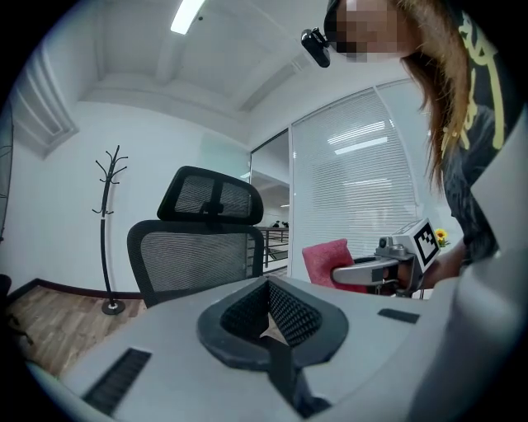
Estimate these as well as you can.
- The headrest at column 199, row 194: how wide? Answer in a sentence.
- The headrest at column 199, row 194 measures 0.175 m across.
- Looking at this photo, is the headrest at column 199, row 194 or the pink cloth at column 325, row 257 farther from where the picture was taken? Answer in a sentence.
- Seen from the camera, of the headrest at column 199, row 194 and the pink cloth at column 325, row 257 the further one is the headrest.
